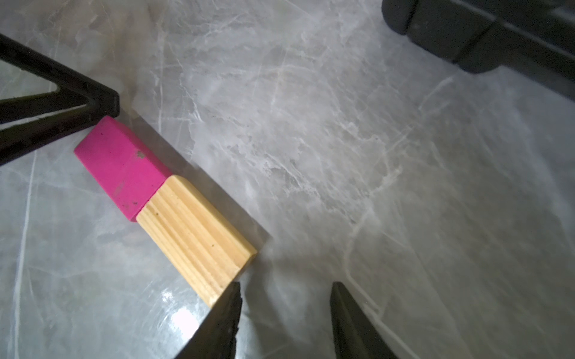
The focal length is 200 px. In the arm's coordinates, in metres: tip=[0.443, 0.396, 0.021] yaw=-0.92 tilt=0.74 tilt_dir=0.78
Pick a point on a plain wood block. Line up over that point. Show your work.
Plain wood block: at (193, 233)
Going straight down, the gripper lands at: (288, 290)
Gap right in the image ≈ -0.046 m
Gap up in the image ≈ 0.026 m
Image right, in the arm's axes = (cos(yaw), sin(yaw)) = (cos(-0.92), sin(-0.92)) = (0.606, -0.796)
Image up, in the arm's axes = (-sin(yaw), cos(yaw)) = (0.796, 0.606)
Move = gap right * image right + gap up * image up = -0.046 * (0.606, -0.796) + 0.026 * (0.796, 0.606) = (-0.007, 0.052) m
Target = tip + move = (0.443, 0.396) + (-0.007, 0.052) = (0.436, 0.448) m
Length of the move = sqrt((-0.007)^2 + 0.052^2) = 0.052 m
Already lined up (within 0.02 m)? 0.052 >= 0.02, so no
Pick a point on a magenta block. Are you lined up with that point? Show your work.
Magenta block: at (121, 164)
Going straight down, the gripper lands at: (288, 290)
Gap right in the image ≈ -0.092 m
Gap up in the image ≈ 0.060 m
Image right, in the arm's axes = (cos(yaw), sin(yaw)) = (cos(-0.92), sin(-0.92)) = (0.606, -0.796)
Image up, in the arm's axes = (-sin(yaw), cos(yaw)) = (0.796, 0.606)
Move = gap right * image right + gap up * image up = -0.092 * (0.606, -0.796) + 0.060 * (0.796, 0.606) = (-0.008, 0.110) m
Target = tip + move = (0.443, 0.396) + (-0.008, 0.110) = (0.435, 0.506) m
Length of the move = sqrt((-0.008)^2 + 0.110^2) = 0.110 m
Lined up (within 0.02 m)? 0.110 >= 0.02, so no
